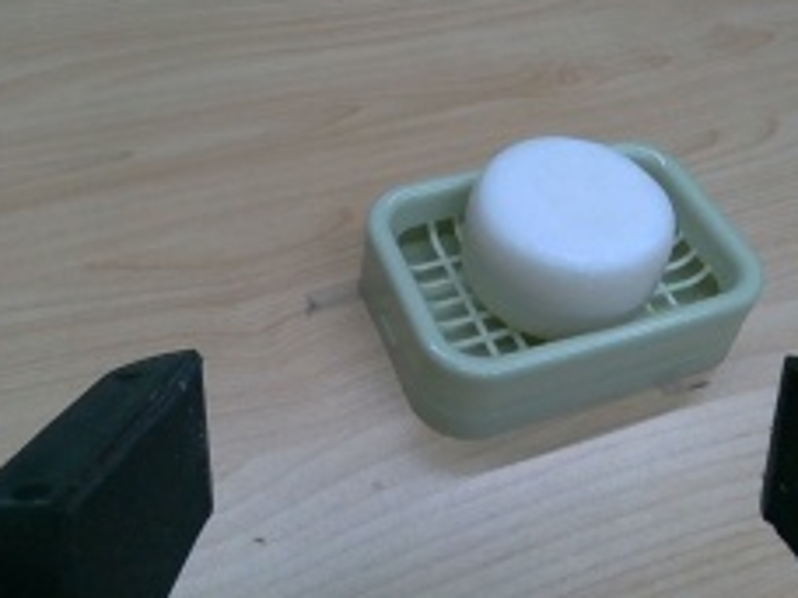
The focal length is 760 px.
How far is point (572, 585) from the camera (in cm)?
21.8
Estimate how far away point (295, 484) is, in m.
0.230
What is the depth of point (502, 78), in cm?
35.6
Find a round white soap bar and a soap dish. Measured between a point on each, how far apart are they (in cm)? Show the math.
Round white soap bar: pixel (568, 218), depth: about 23.1 cm
Soap dish: pixel (488, 379), depth: about 22.0 cm
Offset in the image plane: about 5.5 cm
Depth offset = 23.1 - 22.0 = 1.1 cm
Distance = sqrt(offset in the image plane^2 + depth offset^2) = sqrt(5.5^2 + 1.1^2) = 5.6 cm
